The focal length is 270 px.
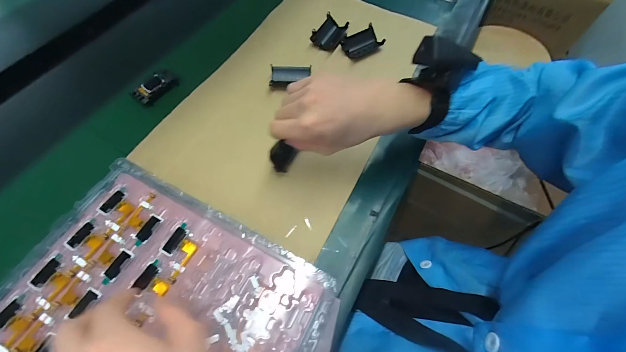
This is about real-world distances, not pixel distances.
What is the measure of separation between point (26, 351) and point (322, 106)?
0.36 metres

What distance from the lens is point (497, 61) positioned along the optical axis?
1.10 meters

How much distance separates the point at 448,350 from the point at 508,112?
312 mm

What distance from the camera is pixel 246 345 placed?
10.47 inches

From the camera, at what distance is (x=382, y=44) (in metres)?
0.51

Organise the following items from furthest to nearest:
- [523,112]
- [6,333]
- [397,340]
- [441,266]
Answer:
1. [441,266]
2. [397,340]
3. [523,112]
4. [6,333]

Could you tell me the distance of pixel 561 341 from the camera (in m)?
0.24

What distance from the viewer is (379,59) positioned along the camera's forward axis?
0.54m

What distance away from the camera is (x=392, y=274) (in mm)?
513

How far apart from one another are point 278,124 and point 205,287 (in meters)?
0.19

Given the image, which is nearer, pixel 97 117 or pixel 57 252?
pixel 57 252

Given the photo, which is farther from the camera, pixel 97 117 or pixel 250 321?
pixel 97 117

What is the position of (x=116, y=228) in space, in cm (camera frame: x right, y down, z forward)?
(-22.4, 6.0, 31.2)

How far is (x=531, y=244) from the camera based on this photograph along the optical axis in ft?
1.00

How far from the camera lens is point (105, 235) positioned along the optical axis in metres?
0.31

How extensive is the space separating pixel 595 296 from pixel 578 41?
4.233 ft

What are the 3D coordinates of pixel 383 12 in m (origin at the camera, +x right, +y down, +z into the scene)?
(0.151, -0.348, 0.586)

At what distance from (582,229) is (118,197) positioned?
0.49 metres

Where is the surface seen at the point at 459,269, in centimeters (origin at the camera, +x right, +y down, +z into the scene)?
(24.2, 15.5, 45.4)

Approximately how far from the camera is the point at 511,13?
3.734 ft

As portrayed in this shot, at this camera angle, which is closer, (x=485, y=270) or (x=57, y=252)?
(x=57, y=252)

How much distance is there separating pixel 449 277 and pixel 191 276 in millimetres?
391

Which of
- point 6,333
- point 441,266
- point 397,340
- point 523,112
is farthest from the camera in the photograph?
point 441,266
